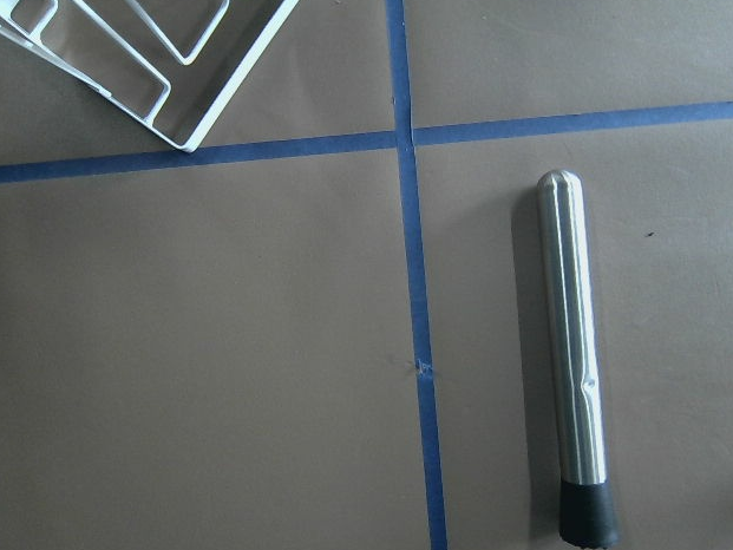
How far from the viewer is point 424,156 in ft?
1.032

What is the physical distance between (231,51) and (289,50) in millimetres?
32

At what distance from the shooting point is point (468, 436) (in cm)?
32.2

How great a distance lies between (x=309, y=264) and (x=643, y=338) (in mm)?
199

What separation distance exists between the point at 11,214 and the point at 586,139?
333mm

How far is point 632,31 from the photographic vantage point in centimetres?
31.0

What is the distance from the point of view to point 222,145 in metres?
0.315

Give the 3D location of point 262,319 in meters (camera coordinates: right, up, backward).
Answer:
(-0.060, -0.026, -0.320)

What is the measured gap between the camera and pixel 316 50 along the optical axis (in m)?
0.312

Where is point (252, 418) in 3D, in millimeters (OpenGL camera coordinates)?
(-67, -84, -322)

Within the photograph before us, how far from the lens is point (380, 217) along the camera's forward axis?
1.038ft

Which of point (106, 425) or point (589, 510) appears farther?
point (106, 425)

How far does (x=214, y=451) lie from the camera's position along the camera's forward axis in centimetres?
32.3

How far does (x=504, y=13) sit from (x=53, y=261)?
29.4cm

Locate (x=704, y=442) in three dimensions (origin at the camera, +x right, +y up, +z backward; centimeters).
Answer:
(20.0, -9.9, -32.2)

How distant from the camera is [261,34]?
31.0cm

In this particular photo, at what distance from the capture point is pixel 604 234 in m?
0.317

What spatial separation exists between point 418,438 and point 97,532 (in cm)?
19.9

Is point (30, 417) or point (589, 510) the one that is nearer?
point (589, 510)

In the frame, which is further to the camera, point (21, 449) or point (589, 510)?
point (21, 449)

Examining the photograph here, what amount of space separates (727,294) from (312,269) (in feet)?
0.794
